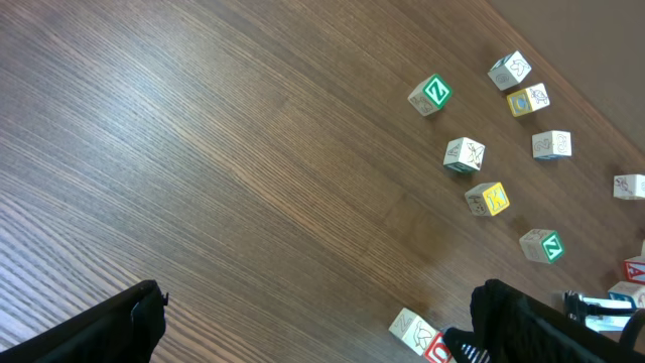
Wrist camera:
Judged from the camera's view, is the sentence 'the pale cube at pixel (465, 152) is not on the gripper's left' true or false?
true
Should a rope on the neighbour cube at pixel (509, 71) be pulled rightwards to centre it in the frame?
no
If this image were a map with north pointing down, which of the neighbour cube at pixel (509, 71) or the pale cube at pixel (465, 152) would lie further north?
the pale cube
A caption banner slides in from one edge of the photo. From which edge, bottom or top, must it come to cover the neighbour cube at pixel (509, 71) before the pale cube at pixel (465, 152)?
top
